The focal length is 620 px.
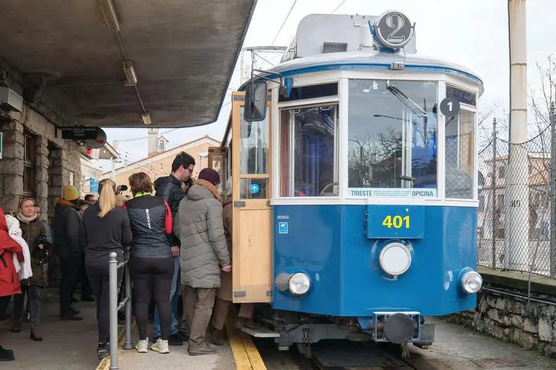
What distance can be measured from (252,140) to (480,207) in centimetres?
474

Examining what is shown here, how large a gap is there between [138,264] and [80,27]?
9.87 feet

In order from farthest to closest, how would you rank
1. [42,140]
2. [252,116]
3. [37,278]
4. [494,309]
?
[42,140], [494,309], [37,278], [252,116]

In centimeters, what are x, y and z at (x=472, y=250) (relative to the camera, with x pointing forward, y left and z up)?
(651, -204, -69)

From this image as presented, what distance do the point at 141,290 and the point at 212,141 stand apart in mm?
41392

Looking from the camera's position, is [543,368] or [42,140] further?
[42,140]

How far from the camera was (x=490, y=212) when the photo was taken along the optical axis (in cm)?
959

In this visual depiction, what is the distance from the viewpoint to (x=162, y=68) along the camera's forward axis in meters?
9.31

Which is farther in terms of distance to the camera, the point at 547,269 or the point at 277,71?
the point at 547,269

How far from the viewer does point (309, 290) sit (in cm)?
611

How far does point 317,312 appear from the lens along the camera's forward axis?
6.10 metres

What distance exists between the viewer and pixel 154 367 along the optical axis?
18.6 ft

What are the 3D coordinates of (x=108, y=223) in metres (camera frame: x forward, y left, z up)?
(6.00, 1.64, -0.38)

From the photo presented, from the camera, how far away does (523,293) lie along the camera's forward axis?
7.73 m

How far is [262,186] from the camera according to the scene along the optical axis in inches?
257

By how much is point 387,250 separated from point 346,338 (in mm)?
1121

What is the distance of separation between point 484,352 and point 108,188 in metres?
4.95

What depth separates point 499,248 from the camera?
9203mm

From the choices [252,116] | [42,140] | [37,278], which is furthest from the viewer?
[42,140]

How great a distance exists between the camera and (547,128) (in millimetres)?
7754

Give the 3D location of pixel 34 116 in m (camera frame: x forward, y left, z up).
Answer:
(10.55, 4.12, 1.16)

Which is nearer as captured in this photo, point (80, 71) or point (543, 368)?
point (543, 368)

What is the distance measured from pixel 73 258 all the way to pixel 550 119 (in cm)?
663
